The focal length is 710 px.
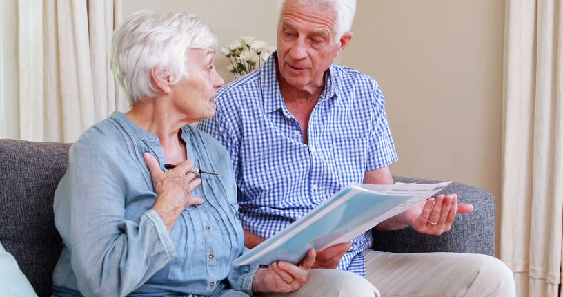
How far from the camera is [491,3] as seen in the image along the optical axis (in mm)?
3158

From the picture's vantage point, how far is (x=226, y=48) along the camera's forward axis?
333cm

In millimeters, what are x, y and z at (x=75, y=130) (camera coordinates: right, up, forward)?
(-776, 69, 2668)

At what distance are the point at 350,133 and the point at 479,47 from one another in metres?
1.40

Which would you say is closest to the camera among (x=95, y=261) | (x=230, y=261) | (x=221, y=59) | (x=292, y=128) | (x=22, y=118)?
(x=95, y=261)

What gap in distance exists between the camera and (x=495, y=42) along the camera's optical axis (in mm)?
3155

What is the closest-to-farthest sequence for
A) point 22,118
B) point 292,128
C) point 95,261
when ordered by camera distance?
point 95,261 < point 292,128 < point 22,118

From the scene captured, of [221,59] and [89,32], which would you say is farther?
[221,59]

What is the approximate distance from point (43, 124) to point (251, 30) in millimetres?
1233

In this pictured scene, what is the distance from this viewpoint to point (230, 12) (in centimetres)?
341

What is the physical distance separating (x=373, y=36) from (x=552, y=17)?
1.02 meters

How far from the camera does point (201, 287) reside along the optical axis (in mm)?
1540

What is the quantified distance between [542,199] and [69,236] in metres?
2.14

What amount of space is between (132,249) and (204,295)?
271mm

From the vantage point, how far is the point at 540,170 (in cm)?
293

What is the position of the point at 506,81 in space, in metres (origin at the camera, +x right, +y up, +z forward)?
(0.96, 0.29, 3.03)

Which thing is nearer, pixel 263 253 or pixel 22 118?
pixel 263 253

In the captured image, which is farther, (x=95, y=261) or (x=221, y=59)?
(x=221, y=59)

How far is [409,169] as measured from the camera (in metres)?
3.58

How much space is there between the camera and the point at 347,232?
5.13 ft

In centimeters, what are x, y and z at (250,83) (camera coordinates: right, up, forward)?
(-9, 18, 200)

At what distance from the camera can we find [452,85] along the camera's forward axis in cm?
332

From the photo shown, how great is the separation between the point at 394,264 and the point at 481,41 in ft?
5.12
